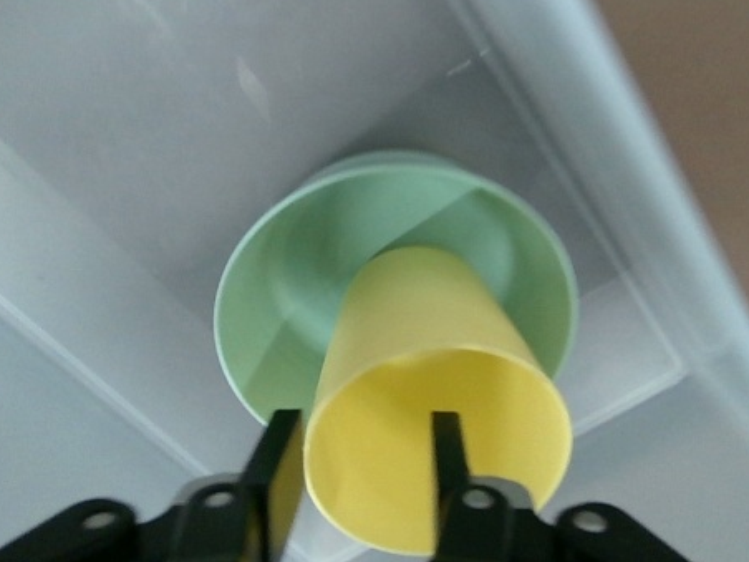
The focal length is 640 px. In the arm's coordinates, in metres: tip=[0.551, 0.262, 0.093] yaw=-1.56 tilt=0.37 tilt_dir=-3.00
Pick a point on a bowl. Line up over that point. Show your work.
Bowl: at (342, 256)
Where the gripper would land: (365, 307)
Gap right in the picture: about -0.009 m
Gap up in the picture: about -0.004 m
Picture right, in the arm's axes = (cos(yaw), sin(yaw)) = (cos(-1.56), sin(-1.56)) = (0.011, -1.000)
Picture up, in the arm's axes = (-sin(yaw), cos(yaw)) = (1.000, 0.011)
Move = gap right * picture right + gap up * picture up = -0.009 * (0.011, -1.000) + (-0.004) * (1.000, 0.011) = (-0.004, 0.009) m
New position = tip + move = (0.551, 0.262) + (-0.004, 0.009) = (0.547, 0.271) m
Distance to move = sqrt((-0.004)^2 + 0.009^2) = 0.010 m
Lined up to begin with (within 0.02 m)? 0.010 < 0.02, so yes
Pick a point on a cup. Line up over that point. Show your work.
Cup: at (426, 372)
Where the gripper would land: (365, 307)
Gap right in the picture: about 0.022 m
Gap up in the picture: about -0.037 m
Picture right, in the arm's axes = (cos(yaw), sin(yaw)) = (cos(-1.56), sin(-1.56)) = (0.011, -1.000)
Picture up, in the arm's axes = (-sin(yaw), cos(yaw)) = (1.000, 0.011)
Move = gap right * picture right + gap up * picture up = 0.022 * (0.011, -1.000) + (-0.037) * (1.000, 0.011) = (-0.037, -0.022) m
New position = tip + move = (0.551, 0.262) + (-0.037, -0.022) = (0.514, 0.240) m
Distance to move = sqrt((-0.037)^2 + (-0.022)^2) = 0.043 m
Lined up to begin with (within 0.02 m)? 0.043 >= 0.02, so no
